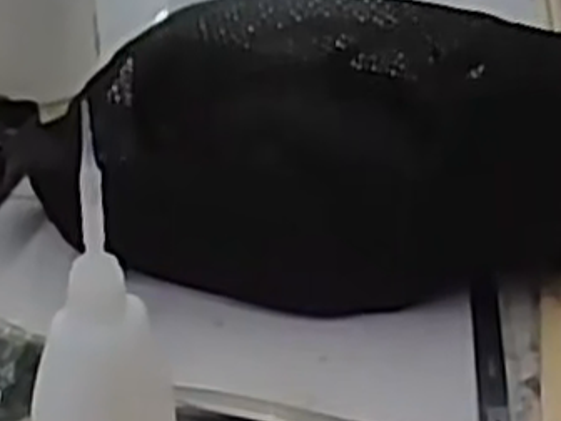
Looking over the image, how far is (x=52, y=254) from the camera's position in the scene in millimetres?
542

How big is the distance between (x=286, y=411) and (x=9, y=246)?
17.8 centimetres

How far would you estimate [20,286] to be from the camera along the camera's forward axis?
537 mm

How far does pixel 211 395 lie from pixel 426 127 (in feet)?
0.420

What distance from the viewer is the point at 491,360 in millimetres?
434

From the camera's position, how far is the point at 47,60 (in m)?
0.653

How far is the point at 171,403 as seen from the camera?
419 millimetres

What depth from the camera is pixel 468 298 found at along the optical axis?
1.557ft

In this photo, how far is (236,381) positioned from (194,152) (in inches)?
3.33

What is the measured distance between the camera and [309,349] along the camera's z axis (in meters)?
0.452

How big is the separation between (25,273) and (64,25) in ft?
0.549

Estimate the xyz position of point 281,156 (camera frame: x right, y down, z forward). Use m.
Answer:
(0.001, -0.020, 0.447)

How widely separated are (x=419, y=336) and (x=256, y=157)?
0.305 feet

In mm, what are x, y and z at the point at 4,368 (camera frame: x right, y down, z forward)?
(-86, 49, 393)

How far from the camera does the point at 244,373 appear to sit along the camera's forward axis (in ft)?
1.445

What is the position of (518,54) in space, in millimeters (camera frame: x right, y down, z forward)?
(90, -59, 447)

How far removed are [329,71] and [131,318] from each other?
15.1 centimetres

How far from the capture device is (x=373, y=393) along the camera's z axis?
42.4cm
